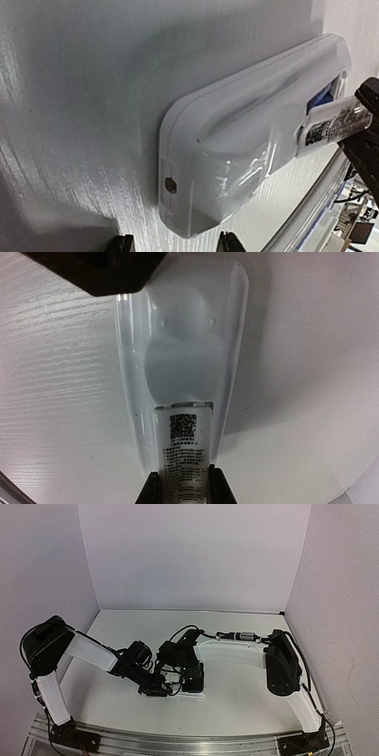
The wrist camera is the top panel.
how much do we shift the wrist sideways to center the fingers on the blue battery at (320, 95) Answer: right by 6.0 centimeters
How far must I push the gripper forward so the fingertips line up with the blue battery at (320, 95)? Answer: about 4.7 centimeters
